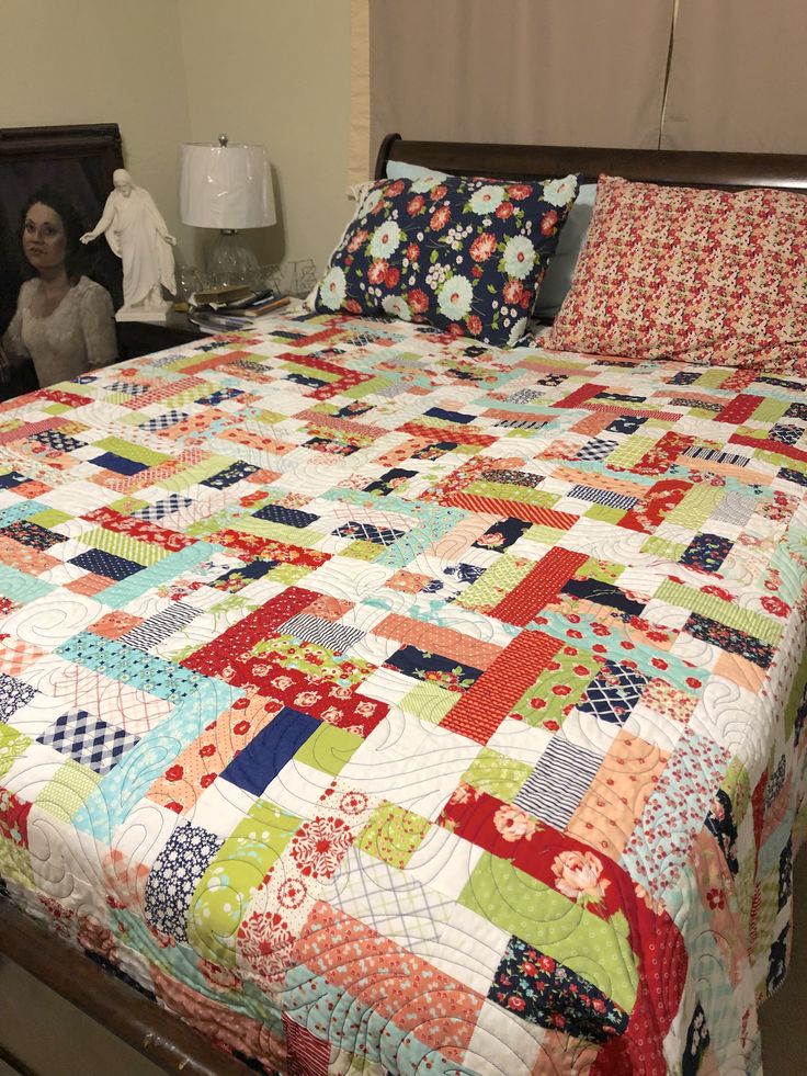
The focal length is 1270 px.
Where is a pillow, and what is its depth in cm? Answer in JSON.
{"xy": [449, 252], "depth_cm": 302.5}
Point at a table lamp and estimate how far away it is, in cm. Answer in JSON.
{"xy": [227, 201], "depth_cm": 357.9}
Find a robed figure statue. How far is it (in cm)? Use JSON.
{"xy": [138, 249], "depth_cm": 371.5}
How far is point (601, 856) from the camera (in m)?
1.685
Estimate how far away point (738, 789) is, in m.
1.796
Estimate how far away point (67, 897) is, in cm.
177.0
